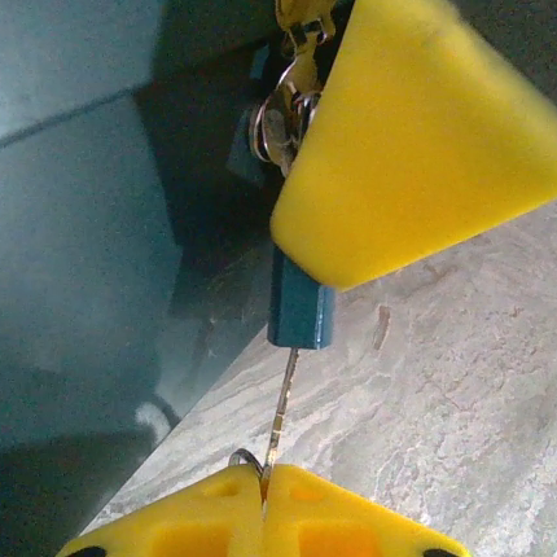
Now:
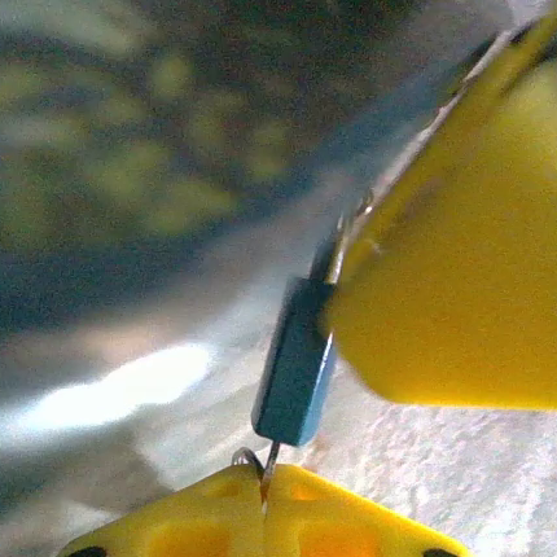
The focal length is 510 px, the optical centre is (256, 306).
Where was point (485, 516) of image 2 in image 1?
[485, 527]
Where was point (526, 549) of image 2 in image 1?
[527, 549]
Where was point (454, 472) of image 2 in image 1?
[455, 494]
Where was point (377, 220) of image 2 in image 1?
moved
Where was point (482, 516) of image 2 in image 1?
[483, 527]
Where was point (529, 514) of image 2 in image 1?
[531, 518]
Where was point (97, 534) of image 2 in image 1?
on the gripper
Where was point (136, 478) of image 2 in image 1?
hidden
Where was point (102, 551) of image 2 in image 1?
on the gripper
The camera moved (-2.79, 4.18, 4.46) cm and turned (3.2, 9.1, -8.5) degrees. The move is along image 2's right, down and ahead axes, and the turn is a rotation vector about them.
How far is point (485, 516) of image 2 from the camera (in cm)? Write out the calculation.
Same point in image 1: (485, 527)
Lens distortion: small
With the camera's turn undone = (485, 527) rotated by (-3.2, -9.1, 8.5) degrees = (363, 574)
Shift in x = 363 - 485 = -122 px
Pixels from centre = 363 - 256 = 107 px
Depth = (focal length × move right - pixels from centre × move ahead) / shift = (510 × (-2.79) - 107 × 4.46) / (-122) = (-1422.9 - 477.22) / (-122) = -1900.12 / (-122) = 15.6 cm
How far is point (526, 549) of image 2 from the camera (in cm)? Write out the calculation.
Same point in image 1: (527, 549)
Lens distortion: small
With the camera's turn undone = (527, 549) rotated by (-3.2, -9.1, 8.5) degrees = (398, 599)
Shift in x = 398 - 526 = -128 px
Pixels from centre = 398 - 256 = 142 px
Depth = (focal length × move right - pixels from centre × move ahead) / shift = (510 × (-2.79) - 142 × 4.46) / (-128) = (-1422.9 - 633.32) / (-128) = -2056.22 / (-128) = 16.1 cm
